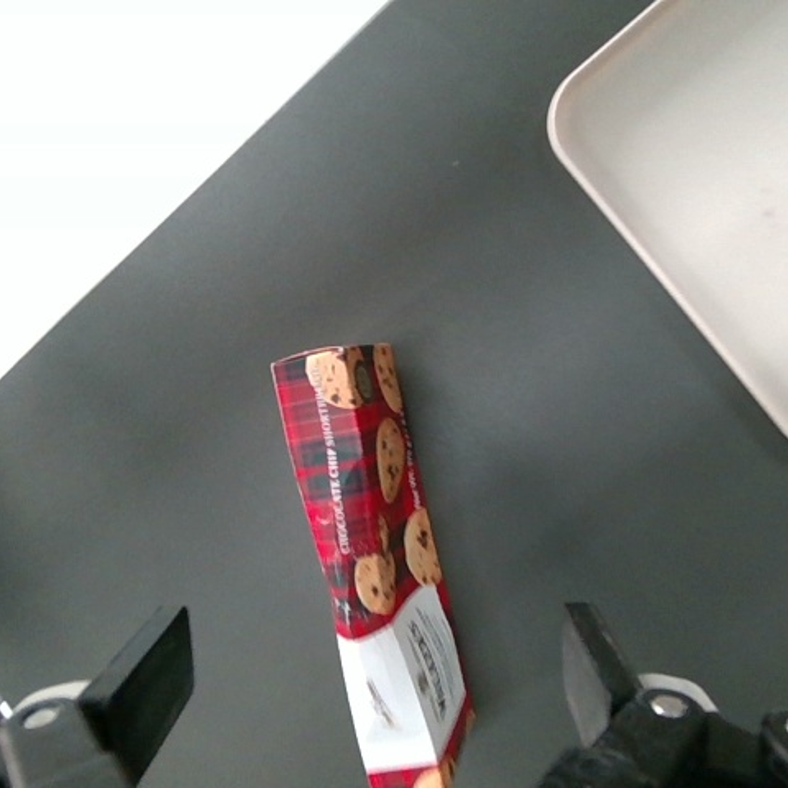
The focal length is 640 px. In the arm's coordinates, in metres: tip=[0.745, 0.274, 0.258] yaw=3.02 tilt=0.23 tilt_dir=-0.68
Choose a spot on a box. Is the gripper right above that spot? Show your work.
Box: at (373, 544)
Going straight down, the gripper lands at: (471, 472)
Gap right in the image ≈ -0.039 m
Gap up in the image ≈ -0.024 m
Image right, in the arm's axes = (cos(yaw), sin(yaw)) = (cos(3.02), sin(3.02)) = (-0.993, 0.121)
Image up, in the arm's axes = (-sin(yaw), cos(yaw)) = (-0.121, -0.993)
Move = gap right · image right + gap up · image up = -0.039 · (-0.993, 0.121) + (-0.024) · (-0.121, -0.993) = (0.042, 0.019) m
Goal = tip + move = (0.745, 0.274) + (0.042, 0.019) = (0.787, 0.293) m
Length of the move = √(0.042² + 0.019²) = 0.046 m
Lined up (within 0.02 m)? 0.046 ≥ 0.02, so no
